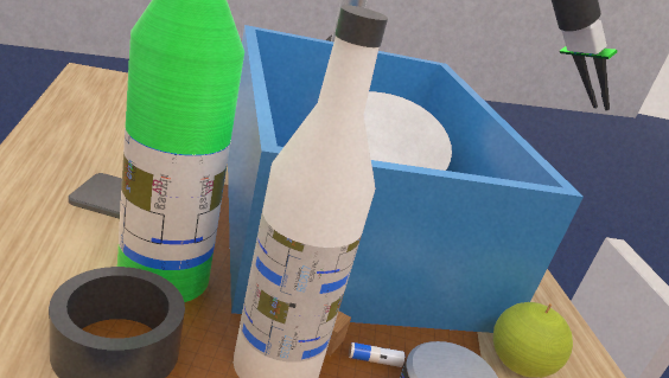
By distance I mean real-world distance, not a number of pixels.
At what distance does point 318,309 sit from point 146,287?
157 millimetres

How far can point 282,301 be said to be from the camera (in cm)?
43.4

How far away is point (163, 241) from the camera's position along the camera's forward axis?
51.0 centimetres

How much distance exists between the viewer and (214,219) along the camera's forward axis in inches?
21.04

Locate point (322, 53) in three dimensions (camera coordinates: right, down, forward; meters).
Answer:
(-0.018, -0.188, 0.847)

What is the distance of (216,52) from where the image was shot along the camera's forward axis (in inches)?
17.71

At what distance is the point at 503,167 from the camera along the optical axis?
67.2cm

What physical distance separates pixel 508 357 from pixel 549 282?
22.3cm

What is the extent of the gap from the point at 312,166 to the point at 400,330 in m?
0.264

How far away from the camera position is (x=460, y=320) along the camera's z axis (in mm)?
606

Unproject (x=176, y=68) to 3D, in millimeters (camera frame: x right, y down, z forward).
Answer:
(-116, -88, 442)

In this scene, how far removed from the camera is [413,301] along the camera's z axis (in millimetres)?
583

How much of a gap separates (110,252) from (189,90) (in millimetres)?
229

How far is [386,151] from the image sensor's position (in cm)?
75.4

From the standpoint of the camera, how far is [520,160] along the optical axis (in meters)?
0.641

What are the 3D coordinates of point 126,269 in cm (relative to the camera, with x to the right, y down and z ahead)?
(-17.7, 6.8, 50.0)
